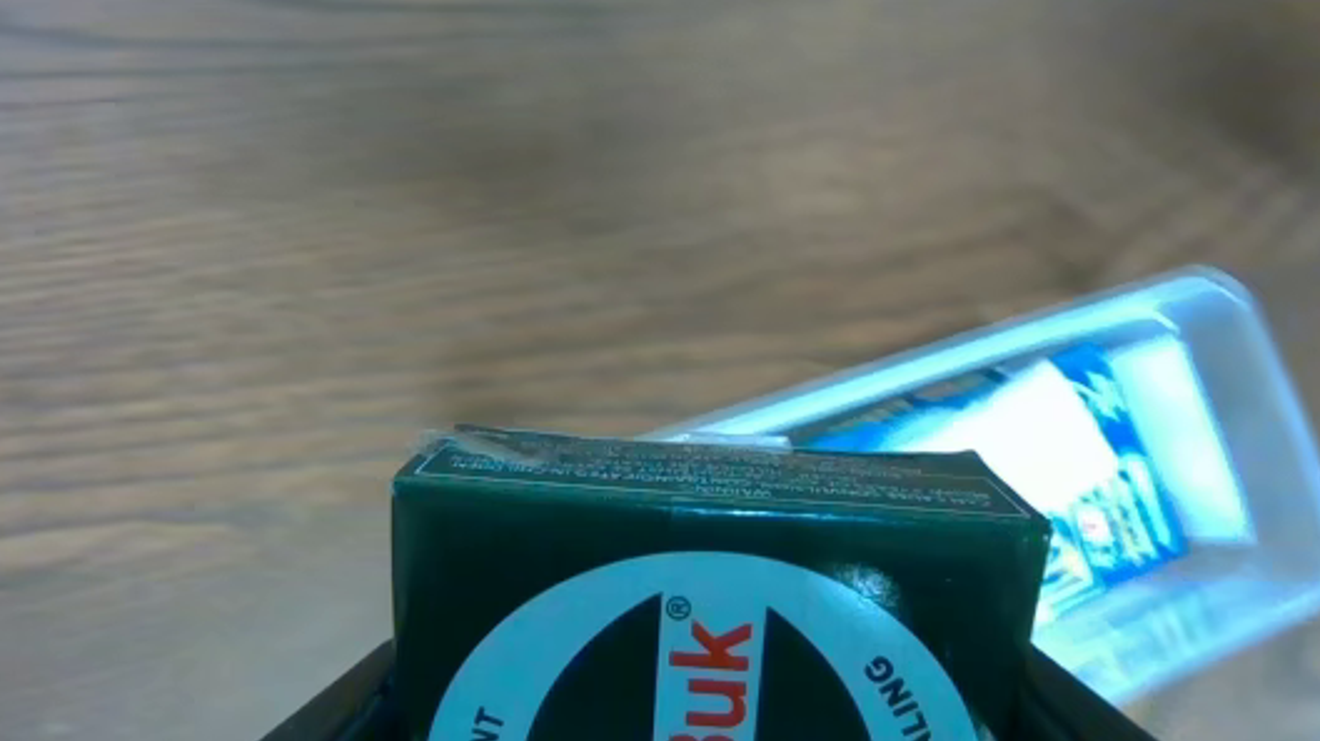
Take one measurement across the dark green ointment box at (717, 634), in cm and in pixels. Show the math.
Physical size ≈ 5.9 cm
Edges: (397, 634), (1029, 634)
Size in pixels = 1029 − 397 = 632 px
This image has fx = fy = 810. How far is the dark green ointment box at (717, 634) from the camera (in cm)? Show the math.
Depth = focal length × physical size ÷ size in pixels = 810 × 5.9 ÷ 632 = 7.6 cm
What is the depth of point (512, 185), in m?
0.368
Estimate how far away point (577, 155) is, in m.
0.376
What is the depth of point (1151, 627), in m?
0.323
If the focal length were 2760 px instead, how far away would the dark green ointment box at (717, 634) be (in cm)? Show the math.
Depth = focal length × physical size ÷ size in pixels = 2760 × 5.9 ÷ 632 = 25.8 cm
